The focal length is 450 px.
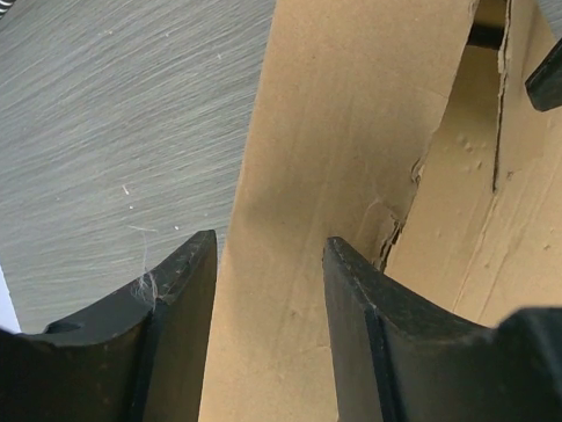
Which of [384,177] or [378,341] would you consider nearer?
[378,341]

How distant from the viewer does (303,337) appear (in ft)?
0.529

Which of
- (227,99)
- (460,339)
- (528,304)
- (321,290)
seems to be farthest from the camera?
(227,99)

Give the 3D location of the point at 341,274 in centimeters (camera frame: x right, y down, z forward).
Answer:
(1.5, 1.6, 11.4)

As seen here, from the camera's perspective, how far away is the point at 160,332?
0.079 meters

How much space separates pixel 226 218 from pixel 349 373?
0.289 metres

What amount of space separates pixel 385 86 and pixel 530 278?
21.6 centimetres

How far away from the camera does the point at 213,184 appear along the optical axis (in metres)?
0.382

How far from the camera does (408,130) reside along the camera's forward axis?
0.129m

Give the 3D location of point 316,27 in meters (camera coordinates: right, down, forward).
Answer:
(0.011, -0.055, 0.133)

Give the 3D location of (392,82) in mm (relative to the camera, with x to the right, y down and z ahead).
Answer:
(32, -36, 128)

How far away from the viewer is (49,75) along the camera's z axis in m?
0.445

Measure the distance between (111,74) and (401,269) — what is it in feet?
0.998

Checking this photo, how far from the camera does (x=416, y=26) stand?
12.1 cm

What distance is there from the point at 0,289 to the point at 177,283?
22.59 inches

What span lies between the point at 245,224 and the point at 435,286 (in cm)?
20.1

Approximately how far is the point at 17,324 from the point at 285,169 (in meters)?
0.548

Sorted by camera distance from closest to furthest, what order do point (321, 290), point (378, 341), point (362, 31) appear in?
point (378, 341) → point (362, 31) → point (321, 290)

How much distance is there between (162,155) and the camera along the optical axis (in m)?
0.401

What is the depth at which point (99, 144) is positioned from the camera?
0.433m

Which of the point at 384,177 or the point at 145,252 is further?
the point at 145,252

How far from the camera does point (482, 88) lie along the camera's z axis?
27.4cm

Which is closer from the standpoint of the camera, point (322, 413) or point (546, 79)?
point (546, 79)
